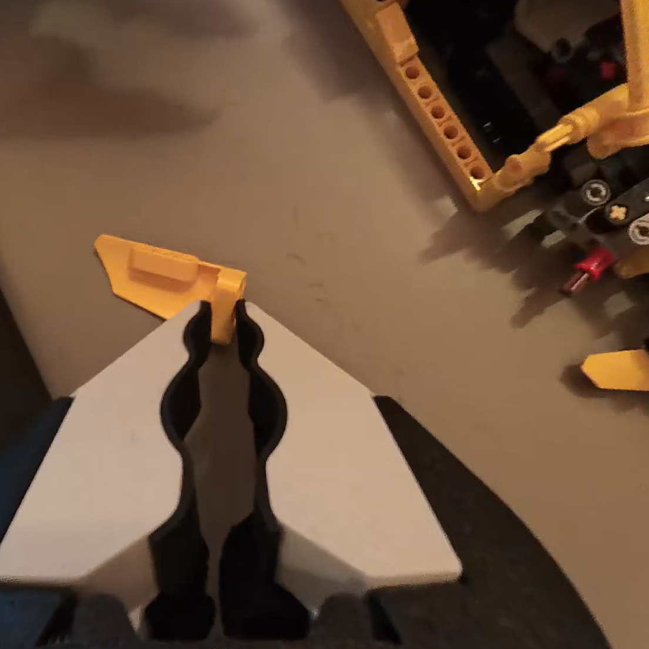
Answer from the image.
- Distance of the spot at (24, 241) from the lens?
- roughly 15.5 cm
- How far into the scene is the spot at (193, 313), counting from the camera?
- roughly 11.9 cm
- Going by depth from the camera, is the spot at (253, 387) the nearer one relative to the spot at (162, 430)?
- no
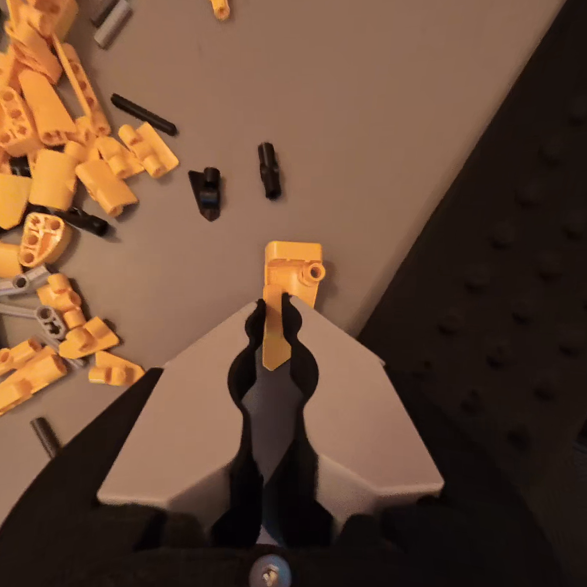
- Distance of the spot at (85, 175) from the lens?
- roughly 15.5 cm
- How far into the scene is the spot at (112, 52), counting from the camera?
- roughly 17.5 cm
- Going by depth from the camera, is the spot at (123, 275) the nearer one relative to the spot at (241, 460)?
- no
